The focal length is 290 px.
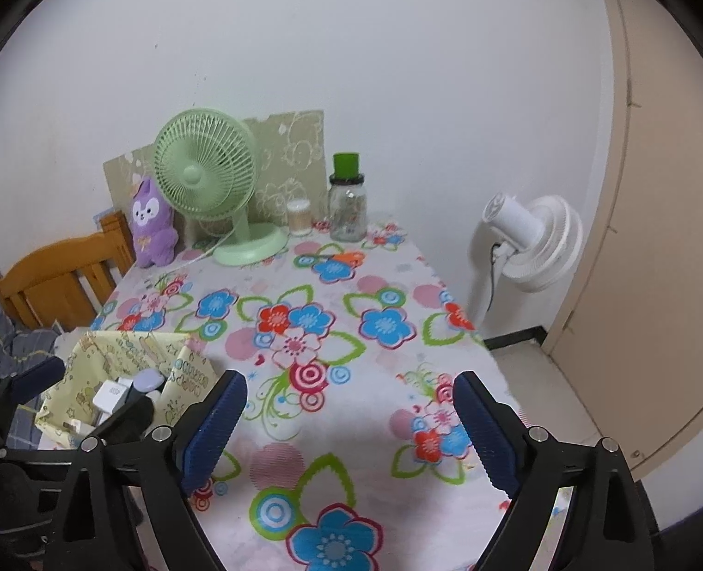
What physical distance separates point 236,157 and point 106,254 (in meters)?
0.551

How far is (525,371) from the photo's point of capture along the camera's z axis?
1125mm

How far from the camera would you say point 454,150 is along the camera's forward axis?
66.3 cm

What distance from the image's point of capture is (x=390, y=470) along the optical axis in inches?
9.19

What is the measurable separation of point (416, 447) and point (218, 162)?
480 millimetres

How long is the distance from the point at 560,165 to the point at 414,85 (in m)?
0.585

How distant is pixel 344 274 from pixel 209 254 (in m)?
0.332

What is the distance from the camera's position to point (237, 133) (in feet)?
1.250

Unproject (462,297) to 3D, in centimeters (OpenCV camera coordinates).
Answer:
(39.7, 4.1, 96.6)

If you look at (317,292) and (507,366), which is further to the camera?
(507,366)

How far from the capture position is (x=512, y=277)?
2.232ft

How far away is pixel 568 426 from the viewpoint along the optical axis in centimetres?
85.8

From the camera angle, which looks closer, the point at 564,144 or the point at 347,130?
the point at 347,130

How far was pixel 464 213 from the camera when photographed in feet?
2.559

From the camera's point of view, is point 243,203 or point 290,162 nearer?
point 243,203

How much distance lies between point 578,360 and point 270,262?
1.340 m

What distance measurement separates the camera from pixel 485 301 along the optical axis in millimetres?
1003

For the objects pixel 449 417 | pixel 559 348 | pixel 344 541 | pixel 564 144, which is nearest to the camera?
pixel 344 541

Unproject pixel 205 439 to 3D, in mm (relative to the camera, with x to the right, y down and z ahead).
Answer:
(-47, 49, 73)

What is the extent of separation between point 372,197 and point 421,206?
14.3 centimetres

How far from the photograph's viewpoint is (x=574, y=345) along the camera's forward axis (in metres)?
0.998

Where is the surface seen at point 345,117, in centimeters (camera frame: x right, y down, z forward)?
(-1.4, -39.3, 58.1)

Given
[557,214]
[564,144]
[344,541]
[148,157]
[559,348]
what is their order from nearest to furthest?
[344,541] → [148,157] → [557,214] → [564,144] → [559,348]
